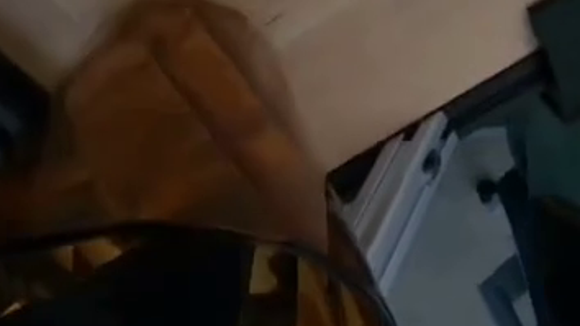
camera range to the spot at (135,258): 3 inches
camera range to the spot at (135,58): 6 inches
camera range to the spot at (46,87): 7 inches
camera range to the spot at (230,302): 4 inches
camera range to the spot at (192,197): 5 inches
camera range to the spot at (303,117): 8 inches
